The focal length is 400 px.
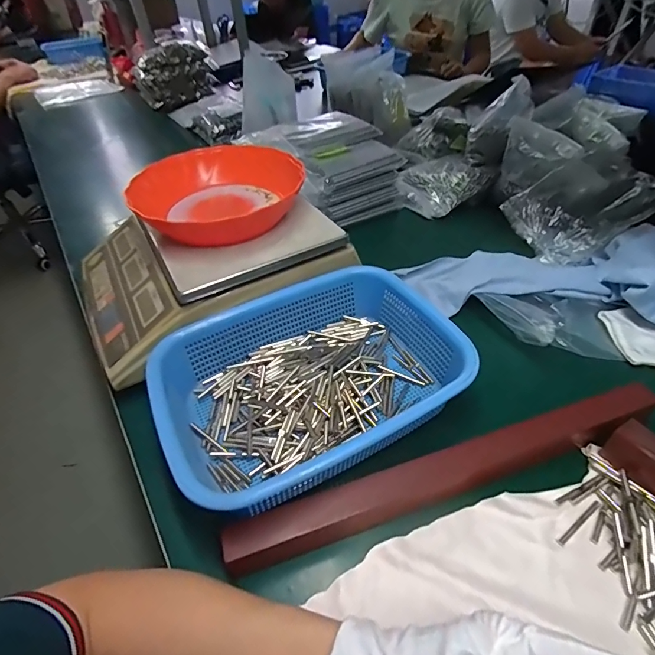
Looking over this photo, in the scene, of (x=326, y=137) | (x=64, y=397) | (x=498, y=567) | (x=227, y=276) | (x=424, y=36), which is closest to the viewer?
(x=498, y=567)

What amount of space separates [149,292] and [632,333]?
56.1cm

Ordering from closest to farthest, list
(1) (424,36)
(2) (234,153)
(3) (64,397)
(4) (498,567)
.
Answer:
(4) (498,567)
(2) (234,153)
(1) (424,36)
(3) (64,397)

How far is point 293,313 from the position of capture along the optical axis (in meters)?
0.477

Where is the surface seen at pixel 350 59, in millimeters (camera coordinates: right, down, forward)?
(50, -600, 872)

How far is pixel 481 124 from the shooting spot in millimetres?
703

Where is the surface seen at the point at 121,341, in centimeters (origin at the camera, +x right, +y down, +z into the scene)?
(-22.3, 1.4, 43.8)

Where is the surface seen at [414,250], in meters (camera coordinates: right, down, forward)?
(0.158, -0.141, 0.728)

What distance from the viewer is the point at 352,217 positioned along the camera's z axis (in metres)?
0.683

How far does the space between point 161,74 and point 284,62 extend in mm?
474

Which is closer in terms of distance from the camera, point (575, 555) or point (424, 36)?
point (575, 555)

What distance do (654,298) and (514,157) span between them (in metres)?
0.328

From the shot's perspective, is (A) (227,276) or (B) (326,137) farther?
(B) (326,137)

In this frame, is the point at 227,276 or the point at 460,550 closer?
the point at 460,550

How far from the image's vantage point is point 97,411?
1738 millimetres

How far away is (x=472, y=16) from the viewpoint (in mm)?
1263

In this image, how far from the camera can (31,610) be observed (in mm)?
244

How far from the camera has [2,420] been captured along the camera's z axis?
5.220ft

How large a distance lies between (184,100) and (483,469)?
135.5 cm

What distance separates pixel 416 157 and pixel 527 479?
64.4 centimetres

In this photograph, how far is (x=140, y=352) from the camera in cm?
42.2

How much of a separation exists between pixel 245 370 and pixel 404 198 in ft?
1.492

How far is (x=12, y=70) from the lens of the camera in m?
1.454
